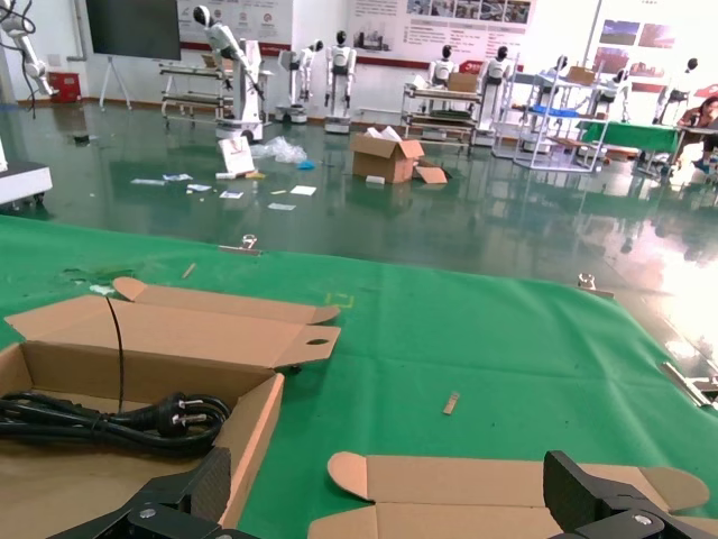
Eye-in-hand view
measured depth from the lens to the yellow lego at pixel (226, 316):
not visible
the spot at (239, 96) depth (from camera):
17 ft
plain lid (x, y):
(504, 484)
